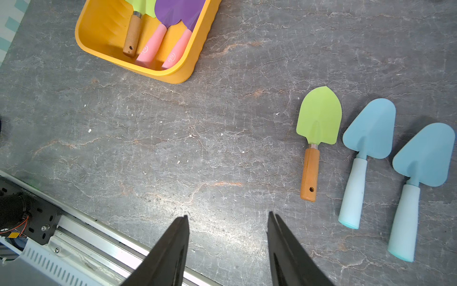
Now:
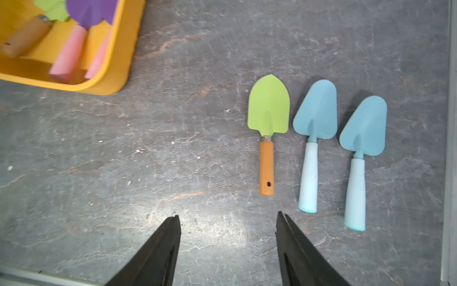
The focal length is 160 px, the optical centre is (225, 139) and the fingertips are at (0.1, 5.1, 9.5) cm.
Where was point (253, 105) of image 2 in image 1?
[303, 112]
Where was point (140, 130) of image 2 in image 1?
[195, 118]
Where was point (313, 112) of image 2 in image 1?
[366, 129]
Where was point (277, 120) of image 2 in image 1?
[325, 131]
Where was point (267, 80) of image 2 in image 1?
[321, 91]
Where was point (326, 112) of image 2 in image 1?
[380, 132]
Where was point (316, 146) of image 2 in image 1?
[365, 163]
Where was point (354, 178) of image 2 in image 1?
[405, 205]
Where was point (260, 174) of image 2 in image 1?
[303, 178]
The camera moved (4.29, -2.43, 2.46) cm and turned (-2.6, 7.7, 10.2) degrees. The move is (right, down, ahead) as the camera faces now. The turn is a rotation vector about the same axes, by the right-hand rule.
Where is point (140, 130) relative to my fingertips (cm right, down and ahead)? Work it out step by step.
In image 1: (195, 118)
Lens distortion: small
Corrected for the turn = (195, 118) rotated by (2.6, -7.7, -10.2) degrees = (168, 118)
Shift in x = 168 − 140 = 28 px
Pixels from centre = 168 − 225 = -57 px
Depth = (focal length × move right − pixels from centre × move ahead) / shift = (160 × 4.29 − (-57) × 2.46) / 28 = (686.4 − (-140.22)) / 28 = 826.62 / 28 = 29.5 cm
Right of the camera ≈ -15.6 cm
Down from the camera ≈ -1.4 cm
Offset = (right, down, depth) − fingertips = (-15.6, -1.4, 29.5) − (0.1, 5.1, 9.5) = (-15.7, -6.5, 20.0) cm
Is that point where the fingertips would close? no
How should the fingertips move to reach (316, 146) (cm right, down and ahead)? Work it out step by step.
In image 1: (365, 163)
Lens distortion: small
Corrected for the turn = (365, 163) rotated by (2.6, -7.7, -10.2) degrees = (332, 133)
Shift in x = 332 − 316 = 16 px
Pixels from centre = 332 − 225 = 107 px
Depth = (focal length × move right − pixels from centre × move ahead) / shift = (160 × 4.29 − 107 × 2.46) / 16 = (686.4 − 263.22) / 16 = 423.18 / 16 = 26.4 cm
Right of the camera = (x − centre x) × depth / focal length = (316 − 225) × 26.4 / 160 = 15.0 cm
Down from the camera = (y − centre y) × depth / focal length = (146 − 139) × 26.4 / 160 = 1.2 cm
Offset = (right, down, depth) − fingertips = (15.0, 1.2, 26.4) − (0.1, 5.1, 9.5) = (14.9, -3.9, 16.9) cm
Is that point where the fingertips would close? no
